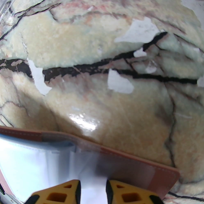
On which side, left or right, of the fingers is the dusty-pink cover at (x=151, y=170)?
To reach the dusty-pink cover at (x=151, y=170), the hand has to go right.
